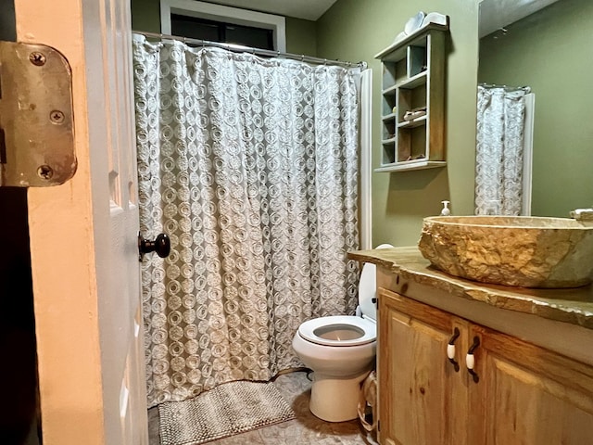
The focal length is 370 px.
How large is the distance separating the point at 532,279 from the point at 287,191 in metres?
1.51

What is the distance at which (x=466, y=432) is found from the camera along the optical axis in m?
1.03

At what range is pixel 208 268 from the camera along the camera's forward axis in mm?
2045

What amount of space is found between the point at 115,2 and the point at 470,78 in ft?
4.91

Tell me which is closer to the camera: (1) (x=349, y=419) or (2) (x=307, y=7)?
(1) (x=349, y=419)

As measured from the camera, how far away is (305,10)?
2664 millimetres

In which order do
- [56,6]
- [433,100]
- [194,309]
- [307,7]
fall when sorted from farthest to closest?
[307,7] → [194,309] → [433,100] → [56,6]

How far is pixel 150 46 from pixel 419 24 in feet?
4.38

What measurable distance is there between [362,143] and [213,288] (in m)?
1.31

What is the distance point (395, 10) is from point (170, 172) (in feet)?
4.96

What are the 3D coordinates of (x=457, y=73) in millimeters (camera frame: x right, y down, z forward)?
(718, -664, 1633)

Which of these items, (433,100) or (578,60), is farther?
(433,100)

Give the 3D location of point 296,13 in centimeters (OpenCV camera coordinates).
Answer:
(0, -154, 270)

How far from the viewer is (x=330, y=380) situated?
6.04 ft

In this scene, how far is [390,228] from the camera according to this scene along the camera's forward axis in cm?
218

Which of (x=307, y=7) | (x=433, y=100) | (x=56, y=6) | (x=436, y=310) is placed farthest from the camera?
(x=307, y=7)

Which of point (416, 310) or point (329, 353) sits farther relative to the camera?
point (329, 353)

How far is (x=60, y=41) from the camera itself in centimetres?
26

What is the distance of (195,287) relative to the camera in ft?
6.66

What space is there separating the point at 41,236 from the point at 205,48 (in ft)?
6.57

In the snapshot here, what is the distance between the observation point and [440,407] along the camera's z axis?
3.70 feet

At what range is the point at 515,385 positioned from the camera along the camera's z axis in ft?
2.92

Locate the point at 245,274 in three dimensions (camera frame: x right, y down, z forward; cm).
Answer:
(-30, 30, 212)
